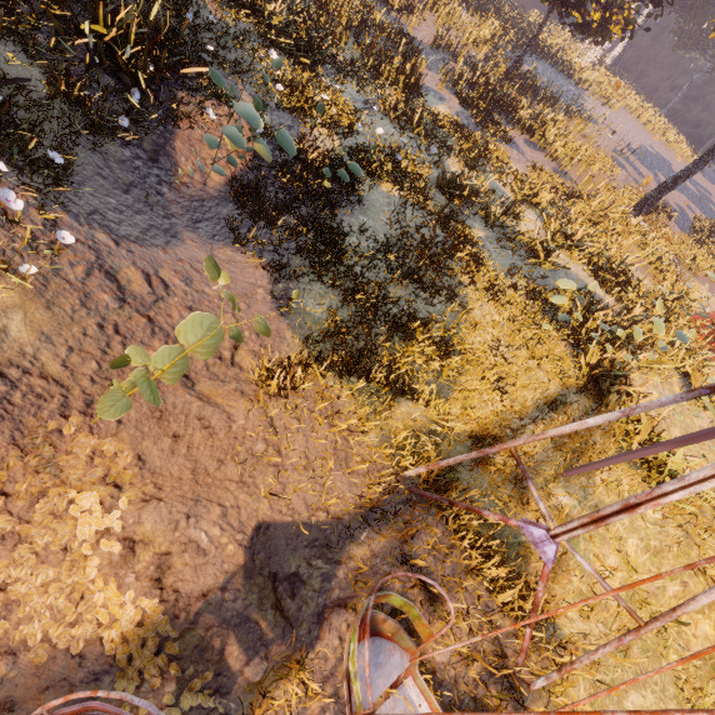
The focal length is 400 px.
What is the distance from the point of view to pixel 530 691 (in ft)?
16.5

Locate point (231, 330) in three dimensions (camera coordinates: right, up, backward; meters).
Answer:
(-1.75, 0.38, -5.68)

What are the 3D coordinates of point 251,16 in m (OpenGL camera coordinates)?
(-3.17, 10.32, -12.08)

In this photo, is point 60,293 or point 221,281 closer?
point 221,281

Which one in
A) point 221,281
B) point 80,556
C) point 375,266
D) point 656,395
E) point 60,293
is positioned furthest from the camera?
point 656,395

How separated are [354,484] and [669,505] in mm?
6147

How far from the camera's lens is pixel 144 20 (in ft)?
25.2

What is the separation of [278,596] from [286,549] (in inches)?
24.3

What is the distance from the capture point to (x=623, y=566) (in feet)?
22.1

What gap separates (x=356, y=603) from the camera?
5047mm

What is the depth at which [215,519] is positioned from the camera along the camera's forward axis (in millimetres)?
4693

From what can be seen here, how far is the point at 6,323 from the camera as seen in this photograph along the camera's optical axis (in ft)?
15.5

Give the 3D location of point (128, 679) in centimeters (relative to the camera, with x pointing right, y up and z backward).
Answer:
(-237, -334, -427)

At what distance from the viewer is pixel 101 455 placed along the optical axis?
202 inches

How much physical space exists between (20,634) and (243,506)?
7.65 feet

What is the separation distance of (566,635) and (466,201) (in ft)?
39.8

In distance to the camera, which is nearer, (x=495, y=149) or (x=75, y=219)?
(x=75, y=219)

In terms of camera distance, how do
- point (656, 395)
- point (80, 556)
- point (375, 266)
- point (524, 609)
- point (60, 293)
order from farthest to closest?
point (656, 395) > point (375, 266) > point (524, 609) > point (60, 293) > point (80, 556)

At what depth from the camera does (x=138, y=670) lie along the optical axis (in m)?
4.35

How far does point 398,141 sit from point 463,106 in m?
8.86

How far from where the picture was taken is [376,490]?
18.2 ft

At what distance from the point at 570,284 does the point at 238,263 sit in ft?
23.2
